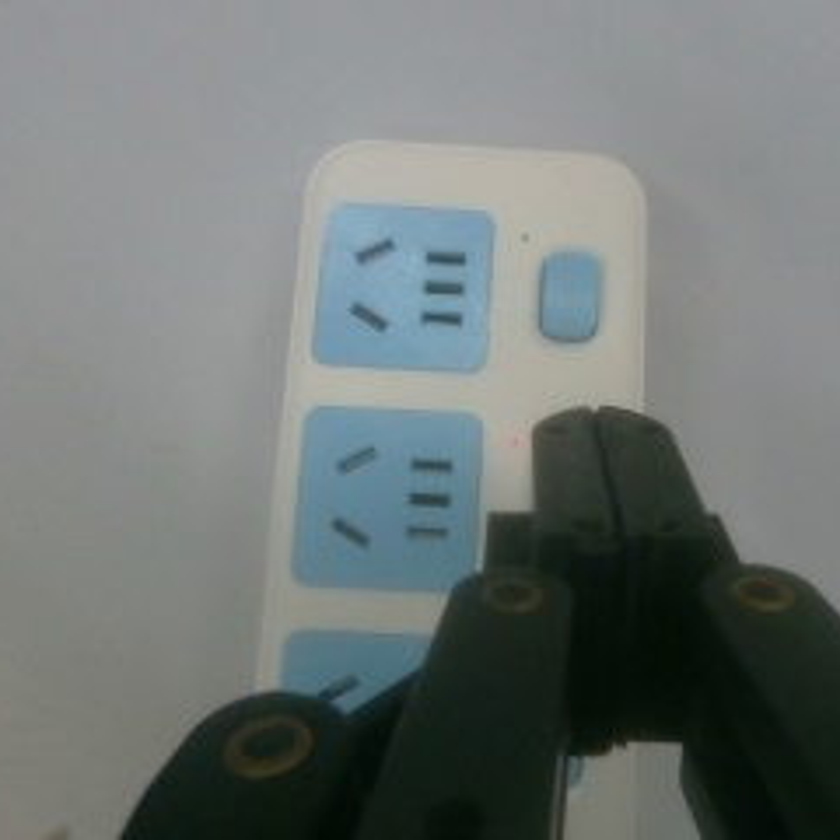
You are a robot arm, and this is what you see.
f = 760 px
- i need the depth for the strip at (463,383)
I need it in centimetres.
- That's 15.0 centimetres.
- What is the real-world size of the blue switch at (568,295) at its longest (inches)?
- It's about 0.7 inches long.
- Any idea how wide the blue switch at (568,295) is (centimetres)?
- Somewhere near 1.2 centimetres.
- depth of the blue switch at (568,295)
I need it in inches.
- Looks like 6.1 inches.
